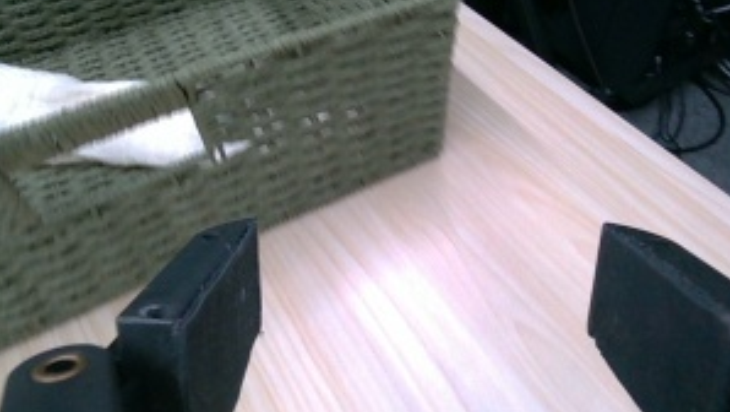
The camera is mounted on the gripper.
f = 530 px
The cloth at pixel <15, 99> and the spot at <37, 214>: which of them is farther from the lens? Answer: The cloth at pixel <15, 99>
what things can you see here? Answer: a green woven basket with something white in it, a light wood-grain surface, black gripper fingers, and some dark cables in the background.
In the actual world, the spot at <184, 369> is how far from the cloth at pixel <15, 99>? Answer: 39.0 cm
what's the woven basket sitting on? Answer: the light wood-grain table
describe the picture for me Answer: a robot gripper's two black fingers are open over a pale wooden-looking table, with a green woven basket holding white material to the left.
